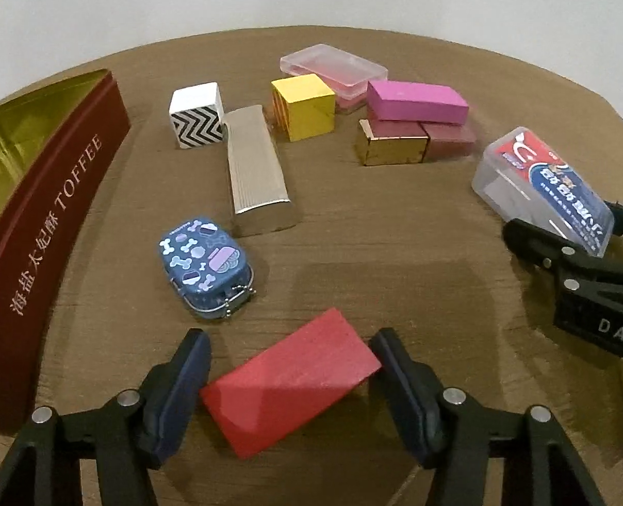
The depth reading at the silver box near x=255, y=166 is 149 millimeters.
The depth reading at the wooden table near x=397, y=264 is 145 millimeters.
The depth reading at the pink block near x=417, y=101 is 160 millimeters.
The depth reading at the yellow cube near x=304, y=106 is 170 millimeters.
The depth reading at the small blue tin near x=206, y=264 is 116 millimeters.
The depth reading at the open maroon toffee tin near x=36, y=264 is 110 millimeters.
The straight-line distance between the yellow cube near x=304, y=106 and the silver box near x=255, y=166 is 53 millimeters.
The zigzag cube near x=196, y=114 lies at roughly 166 millimeters from the camera.
